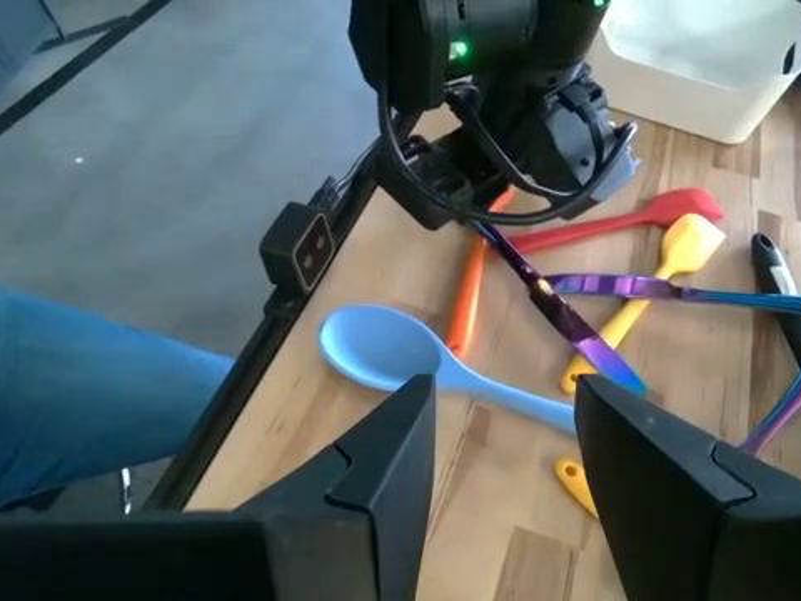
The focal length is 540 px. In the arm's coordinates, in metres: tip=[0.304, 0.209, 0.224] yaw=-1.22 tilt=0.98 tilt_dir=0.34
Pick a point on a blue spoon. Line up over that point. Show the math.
Blue spoon: at (403, 354)
Where the gripper would land: (474, 577)
Error right in the image ~ -0.046 m
Error up in the image ~ 0.130 m
Image right, in the arm's axes = (cos(yaw), sin(yaw)) = (cos(-1.22), sin(-1.22)) = (0.344, -0.939)
Image up, in the arm's axes = (-sin(yaw), cos(yaw)) = (0.939, 0.344)
Move = error right * image right + error up * image up = -0.046 * (0.344, -0.939) + 0.130 * (0.939, 0.344) = (0.106, 0.088) m
Target = tip + move = (0.304, 0.209) + (0.106, 0.088) = (0.410, 0.297) m
Distance to move = sqrt(0.106**2 + 0.088**2) = 0.138 m
Lined up already (within 0.02 m)? 0.138 >= 0.02, so no
